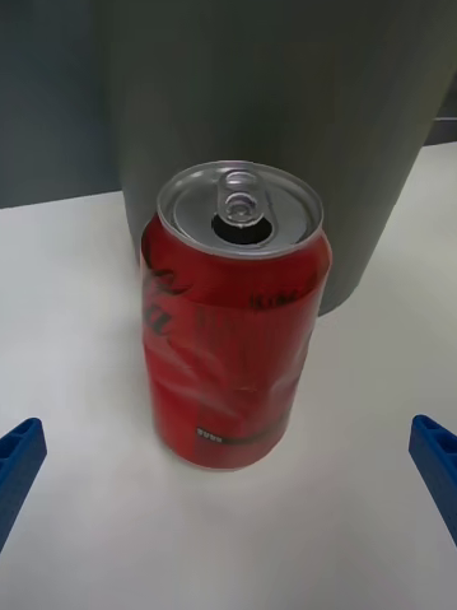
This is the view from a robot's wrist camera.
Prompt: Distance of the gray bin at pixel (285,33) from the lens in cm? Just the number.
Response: 17.1

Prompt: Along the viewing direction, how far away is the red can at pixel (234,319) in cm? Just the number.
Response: 15.4

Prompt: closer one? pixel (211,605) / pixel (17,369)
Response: pixel (211,605)

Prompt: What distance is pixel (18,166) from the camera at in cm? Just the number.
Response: 162.4

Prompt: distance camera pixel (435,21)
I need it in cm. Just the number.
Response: 17.9

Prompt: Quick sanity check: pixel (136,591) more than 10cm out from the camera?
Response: Yes

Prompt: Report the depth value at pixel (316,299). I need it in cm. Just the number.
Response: 16.7

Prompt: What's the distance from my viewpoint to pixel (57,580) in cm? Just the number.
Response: 19.3

